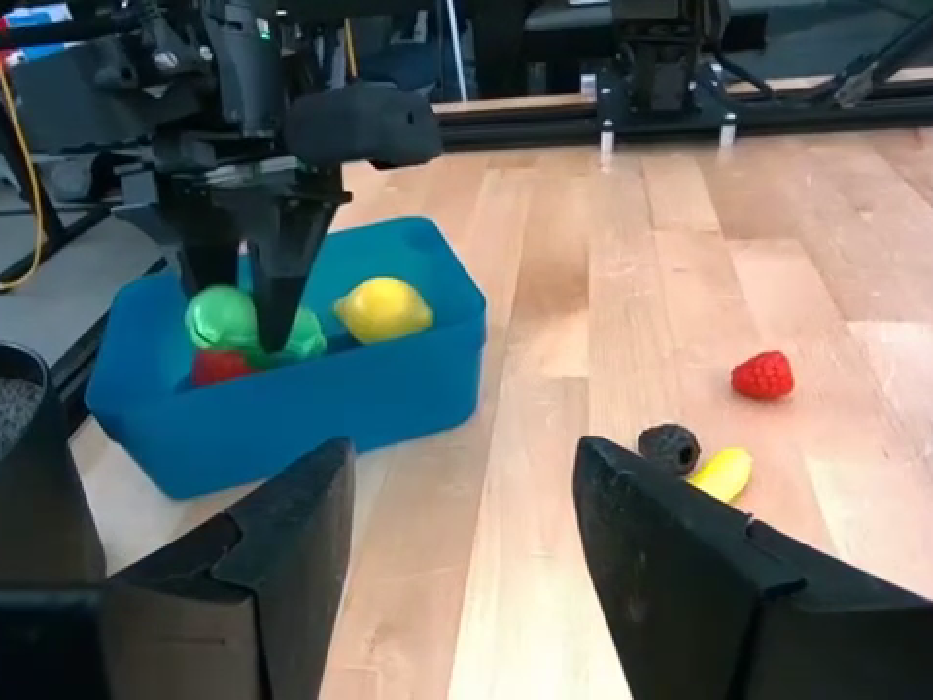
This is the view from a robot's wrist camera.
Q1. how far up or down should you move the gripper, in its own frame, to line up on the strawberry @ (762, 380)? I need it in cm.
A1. The up/down offset of the strawberry @ (762, 380) from the tool axis, in the gripper's frame, is 5.8 centimetres down.

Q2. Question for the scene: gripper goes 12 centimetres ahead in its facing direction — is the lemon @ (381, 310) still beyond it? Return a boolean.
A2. true

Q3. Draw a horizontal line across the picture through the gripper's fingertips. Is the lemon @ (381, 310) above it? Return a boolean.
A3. True.

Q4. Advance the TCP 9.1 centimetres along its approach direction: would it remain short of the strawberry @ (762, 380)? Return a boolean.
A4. true

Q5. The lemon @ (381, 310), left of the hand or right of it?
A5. For alignment with the lemon @ (381, 310), the direction of travel is left.

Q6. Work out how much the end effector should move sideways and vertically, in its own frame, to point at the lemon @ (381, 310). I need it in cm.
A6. To center the lemon @ (381, 310) on the tool axis, the gripper moves 2.7 centimetres left and 3.5 centimetres down.

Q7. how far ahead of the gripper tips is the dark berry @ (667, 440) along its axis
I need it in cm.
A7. Along where the gripper points, the separation between its tips and the dark berry @ (667, 440) is 14.7 centimetres.

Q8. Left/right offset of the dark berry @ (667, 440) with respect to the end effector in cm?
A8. Measured left/right from the fingertips, the dark berry @ (667, 440) sits 10.0 centimetres right.

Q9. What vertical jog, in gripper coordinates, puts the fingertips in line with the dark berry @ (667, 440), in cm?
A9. The up/down offset of the dark berry @ (667, 440) from the tool axis, in the tool frame, is 7.2 centimetres down.

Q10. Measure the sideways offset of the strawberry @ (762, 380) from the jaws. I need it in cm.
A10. The side-to-side move that centers the gripper on the strawberry @ (762, 380) is 15.9 centimetres right.

